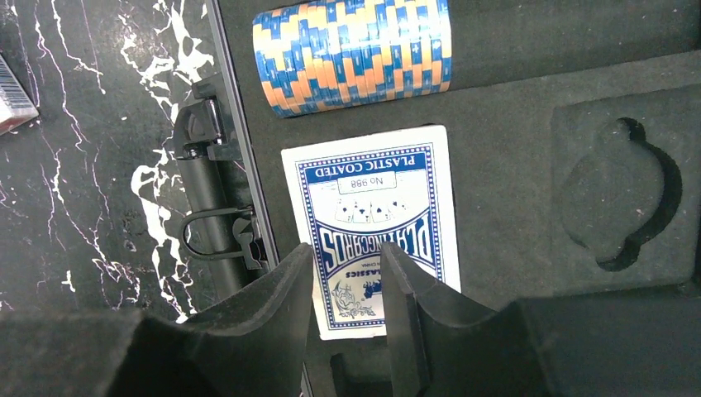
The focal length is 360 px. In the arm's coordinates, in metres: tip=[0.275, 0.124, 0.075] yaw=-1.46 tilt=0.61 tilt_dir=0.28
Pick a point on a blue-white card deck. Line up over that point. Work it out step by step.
Blue-white card deck: pixel (369, 182)
Spot straight below the gripper: (347, 245)
Error right in the picture ≈ 0.008 m
Error up in the picture ≈ 0.028 m
Picture right, in the arm's axes = (cos(yaw), sin(yaw)) = (cos(-1.46), sin(-1.46)) = (0.111, -0.994)
Picture up, in the arm's axes = (-sin(yaw), cos(yaw)) = (0.994, 0.111)
Move = error right × picture right + error up × picture up = 0.008 × (0.111, -0.994) + 0.028 × (0.994, 0.111) = (0.029, -0.005) m
New position = tip + move = (0.275, 0.124) + (0.029, -0.005) = (0.304, 0.119) m
Distance to move = √(0.029² + (-0.005)²) = 0.029 m
Lined up before moving (within 0.02 m)? 0.029 ≥ 0.02, so no
